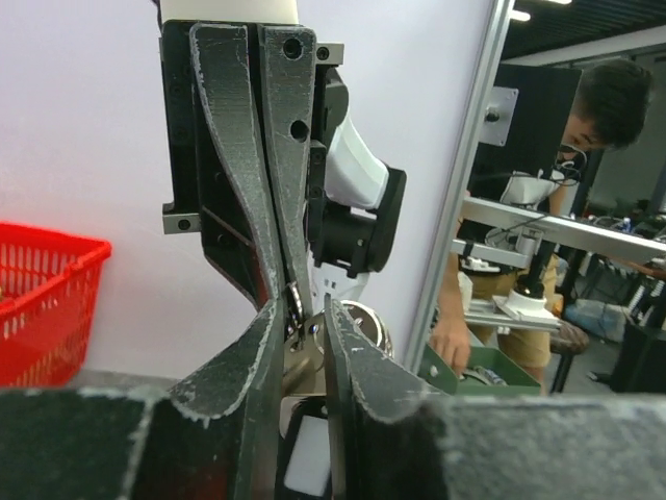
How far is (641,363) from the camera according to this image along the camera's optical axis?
2777mm

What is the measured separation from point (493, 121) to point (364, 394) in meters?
1.00

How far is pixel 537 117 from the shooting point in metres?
0.92

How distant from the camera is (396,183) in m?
0.54

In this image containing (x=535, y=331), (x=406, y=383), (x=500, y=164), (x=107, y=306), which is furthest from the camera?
(x=535, y=331)

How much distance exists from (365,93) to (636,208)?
4.71 m

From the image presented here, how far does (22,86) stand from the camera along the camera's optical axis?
0.71 m

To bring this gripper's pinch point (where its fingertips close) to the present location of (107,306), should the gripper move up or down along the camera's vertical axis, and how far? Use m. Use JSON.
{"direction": "down", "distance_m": 0.089}

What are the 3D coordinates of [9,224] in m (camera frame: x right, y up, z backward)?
(-0.570, 0.045, -0.755)

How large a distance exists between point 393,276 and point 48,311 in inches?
23.46

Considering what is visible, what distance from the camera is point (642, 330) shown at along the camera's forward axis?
286.1 cm

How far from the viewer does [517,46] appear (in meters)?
5.62

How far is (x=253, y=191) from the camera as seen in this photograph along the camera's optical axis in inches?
6.60

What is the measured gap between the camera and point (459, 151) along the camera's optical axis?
2.743ft

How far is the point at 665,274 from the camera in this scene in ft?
9.55

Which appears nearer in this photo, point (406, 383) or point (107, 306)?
point (406, 383)

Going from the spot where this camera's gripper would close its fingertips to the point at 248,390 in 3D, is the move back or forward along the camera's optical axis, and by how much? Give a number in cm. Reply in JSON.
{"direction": "back", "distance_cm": 7.3}

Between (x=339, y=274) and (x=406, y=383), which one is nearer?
(x=406, y=383)

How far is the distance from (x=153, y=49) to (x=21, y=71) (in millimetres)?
221

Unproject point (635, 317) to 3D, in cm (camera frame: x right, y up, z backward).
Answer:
(246.8, -55.1, -378.9)

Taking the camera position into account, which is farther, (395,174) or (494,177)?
(494,177)

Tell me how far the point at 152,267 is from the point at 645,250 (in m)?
0.94

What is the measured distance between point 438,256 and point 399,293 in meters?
0.11

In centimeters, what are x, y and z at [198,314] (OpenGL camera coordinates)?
(-26.3, -12.4, -85.9)

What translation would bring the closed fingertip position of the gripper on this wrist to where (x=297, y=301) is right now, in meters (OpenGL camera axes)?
(-0.003, 0.001, -0.009)

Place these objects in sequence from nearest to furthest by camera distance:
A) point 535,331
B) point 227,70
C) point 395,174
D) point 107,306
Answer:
point 227,70, point 395,174, point 107,306, point 535,331

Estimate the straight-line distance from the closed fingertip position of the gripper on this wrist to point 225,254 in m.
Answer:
0.07
